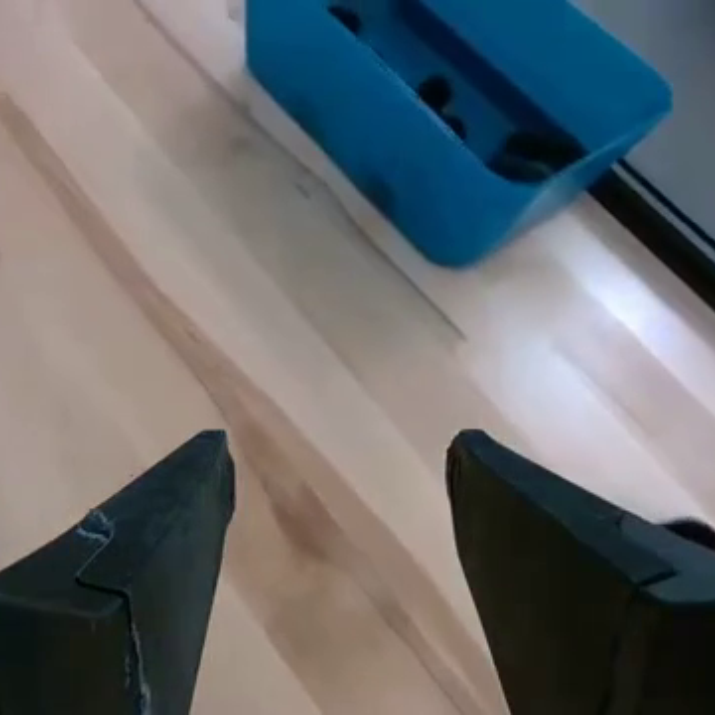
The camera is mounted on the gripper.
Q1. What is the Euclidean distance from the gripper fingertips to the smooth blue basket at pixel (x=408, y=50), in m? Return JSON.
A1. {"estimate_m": 0.330}

